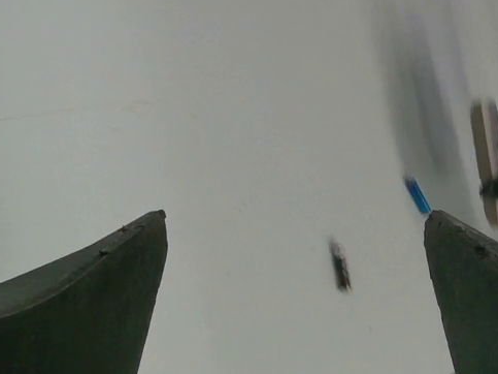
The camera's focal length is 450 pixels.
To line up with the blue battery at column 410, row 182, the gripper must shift right.
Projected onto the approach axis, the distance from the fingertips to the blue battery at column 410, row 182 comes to 21cm.
